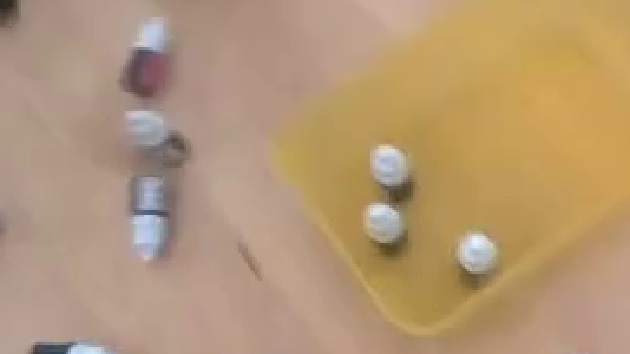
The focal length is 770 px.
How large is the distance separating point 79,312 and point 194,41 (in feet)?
0.582

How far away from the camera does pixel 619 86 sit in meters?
0.414

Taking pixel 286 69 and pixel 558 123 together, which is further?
pixel 286 69

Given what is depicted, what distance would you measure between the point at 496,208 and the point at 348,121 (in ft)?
0.320

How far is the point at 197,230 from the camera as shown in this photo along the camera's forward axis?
439mm

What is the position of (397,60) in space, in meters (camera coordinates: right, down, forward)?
(0.048, -0.066, 0.444)

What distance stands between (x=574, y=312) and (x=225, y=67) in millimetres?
249

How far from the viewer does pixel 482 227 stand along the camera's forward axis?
0.402 metres

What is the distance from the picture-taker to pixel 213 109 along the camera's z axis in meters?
0.466

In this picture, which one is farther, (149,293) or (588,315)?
(149,293)

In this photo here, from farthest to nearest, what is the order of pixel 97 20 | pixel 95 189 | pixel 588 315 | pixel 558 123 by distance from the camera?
pixel 97 20 > pixel 95 189 > pixel 558 123 > pixel 588 315

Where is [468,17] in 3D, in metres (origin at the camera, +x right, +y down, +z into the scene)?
(0.089, -0.090, 0.447)

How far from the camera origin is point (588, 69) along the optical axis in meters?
0.421

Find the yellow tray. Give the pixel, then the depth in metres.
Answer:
(562,71), 0.424 metres

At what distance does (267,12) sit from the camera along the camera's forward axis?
483mm

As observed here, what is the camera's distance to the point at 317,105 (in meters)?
0.449

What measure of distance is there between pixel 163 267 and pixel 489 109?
0.664ft

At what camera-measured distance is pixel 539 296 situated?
38.4 centimetres
